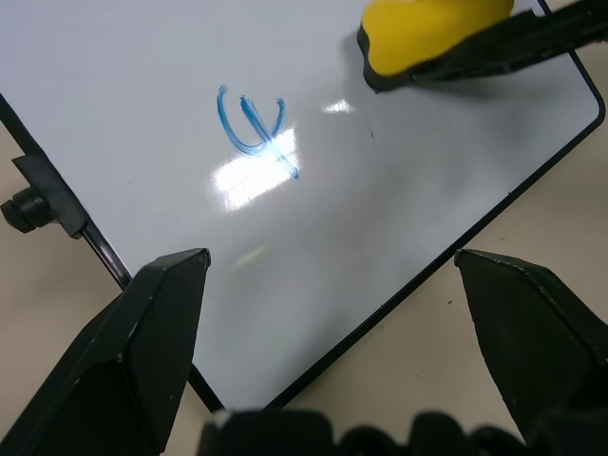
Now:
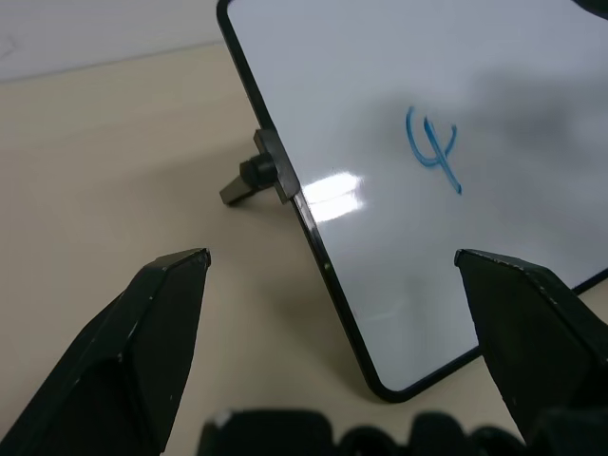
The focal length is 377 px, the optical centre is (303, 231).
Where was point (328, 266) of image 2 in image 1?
hidden
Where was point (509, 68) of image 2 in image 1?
[343, 17]
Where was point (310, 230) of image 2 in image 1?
[112, 263]
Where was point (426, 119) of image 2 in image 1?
[243, 98]
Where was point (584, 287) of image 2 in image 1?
[453, 250]
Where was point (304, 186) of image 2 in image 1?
[95, 214]
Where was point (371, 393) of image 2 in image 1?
hidden
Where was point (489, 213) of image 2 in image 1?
[336, 192]
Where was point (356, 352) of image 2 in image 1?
[194, 388]
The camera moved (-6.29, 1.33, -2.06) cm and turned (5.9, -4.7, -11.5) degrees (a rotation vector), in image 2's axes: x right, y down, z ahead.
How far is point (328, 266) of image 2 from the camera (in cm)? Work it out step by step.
Match in image 1: hidden, so can't triangulate
Depth by eye ≈ 15.8 cm
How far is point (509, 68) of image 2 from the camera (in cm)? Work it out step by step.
Match in image 1: (343, 17)
Lens distortion: small
Without the rotation = (343, 17) rotated by (-5.9, 4.7, 11.5) degrees = (409, 77)
Parallax in x = 409 - 509 = -100 px
Pixels from centre = 409 - 303 = 106 px
Depth = (focal length * move right - pixels from centre * move ahead) / parallax = (377 * (-6.29) - 106 * (-2.06)) / (-100) = (-2371.33 - (-218.36)) / (-100) = -2152.97 / (-100) = 21.5 cm
